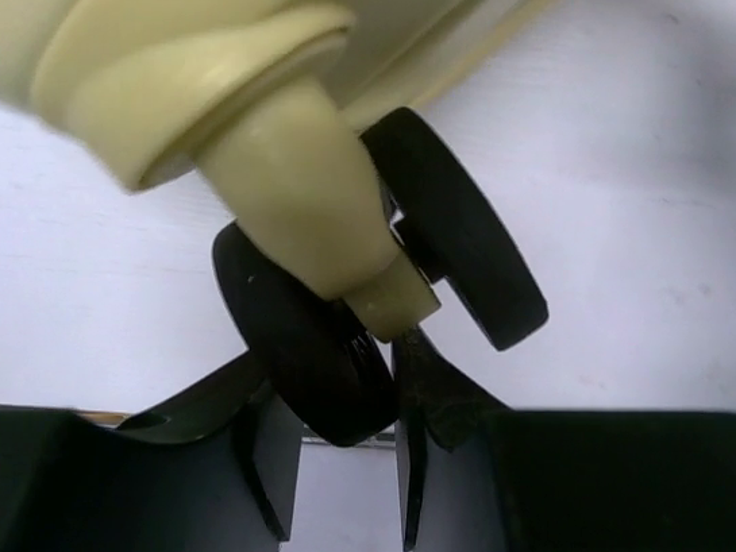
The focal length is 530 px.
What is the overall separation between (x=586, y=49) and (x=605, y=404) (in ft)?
0.680

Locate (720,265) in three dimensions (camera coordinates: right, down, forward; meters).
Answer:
(0.203, -0.006, 0.302)

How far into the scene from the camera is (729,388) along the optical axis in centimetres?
32.6

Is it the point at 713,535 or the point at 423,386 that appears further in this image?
the point at 423,386

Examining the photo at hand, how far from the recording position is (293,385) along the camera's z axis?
0.308 ft

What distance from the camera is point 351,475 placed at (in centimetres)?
33.4

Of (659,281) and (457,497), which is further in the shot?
(659,281)

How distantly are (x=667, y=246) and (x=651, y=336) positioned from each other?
0.182ft

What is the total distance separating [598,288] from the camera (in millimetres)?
304

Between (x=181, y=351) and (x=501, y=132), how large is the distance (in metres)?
0.218

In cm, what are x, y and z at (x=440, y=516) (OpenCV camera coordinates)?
(0.8, 2.6, 5.9)

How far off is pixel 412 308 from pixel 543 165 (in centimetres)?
21.7

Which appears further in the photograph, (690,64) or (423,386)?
(690,64)

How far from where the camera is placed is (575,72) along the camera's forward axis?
0.269 m

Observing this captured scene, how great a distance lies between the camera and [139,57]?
0.217 ft

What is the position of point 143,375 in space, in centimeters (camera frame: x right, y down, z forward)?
(-13.3, 5.9, 31.4)

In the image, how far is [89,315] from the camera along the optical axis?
302mm

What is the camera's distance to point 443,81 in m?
0.256

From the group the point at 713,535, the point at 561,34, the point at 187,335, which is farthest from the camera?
the point at 187,335

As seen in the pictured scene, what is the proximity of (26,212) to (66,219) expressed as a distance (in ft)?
0.071

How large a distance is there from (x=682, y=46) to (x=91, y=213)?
12.73 inches

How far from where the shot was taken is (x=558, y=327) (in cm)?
31.1

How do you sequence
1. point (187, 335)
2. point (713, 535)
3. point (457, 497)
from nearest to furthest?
point (713, 535)
point (457, 497)
point (187, 335)
